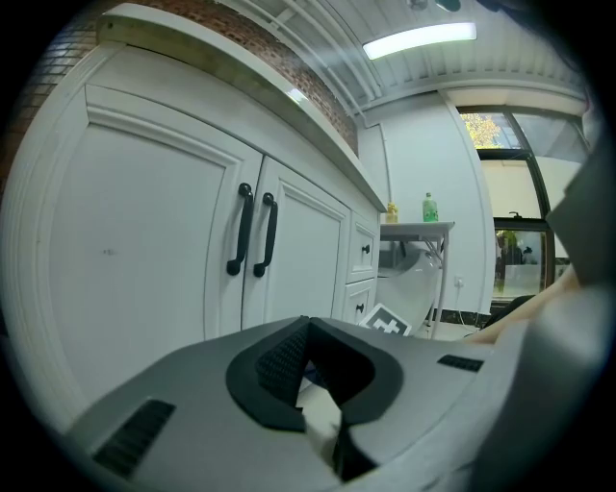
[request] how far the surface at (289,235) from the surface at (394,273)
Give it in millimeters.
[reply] 904 mm
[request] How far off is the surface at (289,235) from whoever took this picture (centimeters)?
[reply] 25.3 cm
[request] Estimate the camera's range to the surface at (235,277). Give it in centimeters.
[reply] 18.0 cm
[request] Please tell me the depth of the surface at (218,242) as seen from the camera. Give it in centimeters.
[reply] 16.5 cm
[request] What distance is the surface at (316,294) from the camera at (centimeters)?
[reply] 31.3 cm
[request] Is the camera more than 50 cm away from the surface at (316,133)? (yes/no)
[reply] No
